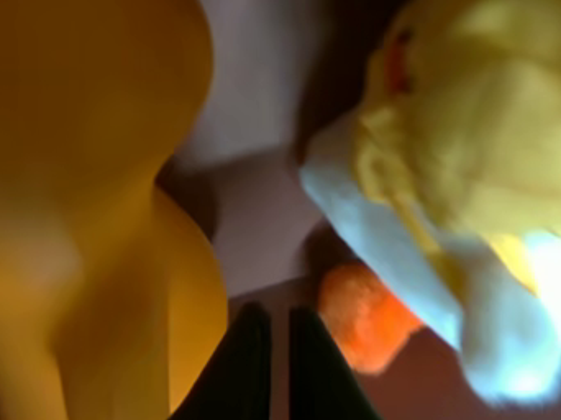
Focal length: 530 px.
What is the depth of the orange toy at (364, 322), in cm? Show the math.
Actual size ~ 3.0 cm
Edges: (324, 279), (396, 355)
Apparent size = sqrt((396 - 324)**2 + (355 - 279)**2) = 105 px
Depth = focal length * actual size / apparent size = 530 * 3.0 / 105 = 15.1 cm
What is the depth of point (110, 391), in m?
0.098
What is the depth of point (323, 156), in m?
0.139
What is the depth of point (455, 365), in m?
0.159
